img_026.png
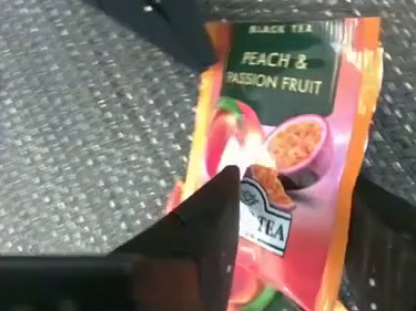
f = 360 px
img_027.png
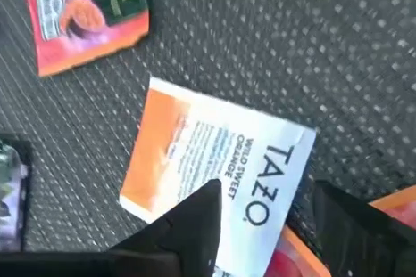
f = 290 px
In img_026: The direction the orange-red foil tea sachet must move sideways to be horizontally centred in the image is left.
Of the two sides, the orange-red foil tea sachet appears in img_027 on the left.
